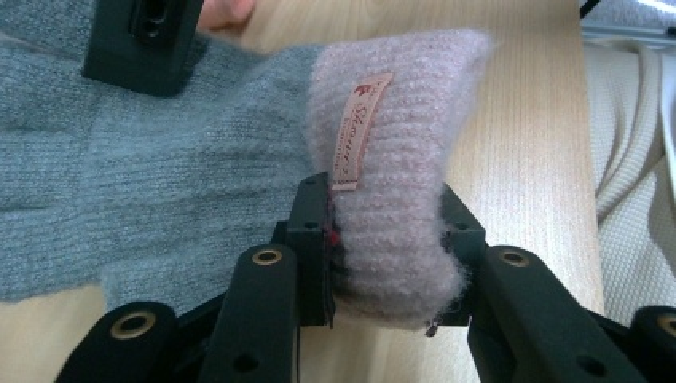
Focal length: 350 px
> For pixel <536, 235> and pixel <544, 130>, whose distance to the camera is larger?
Pixel <544, 130> is farther.
> For pixel <314, 359> and pixel <498, 136>, whose distance to the camera is larger?
Pixel <498, 136> is farther.
> depth of pixel <77, 342>
Measure in inches.
Roughly 6.0 inches.
> Tell me the distance between the camera and pixel <456, 334>. Measure in inches.
It's about 5.4 inches away.
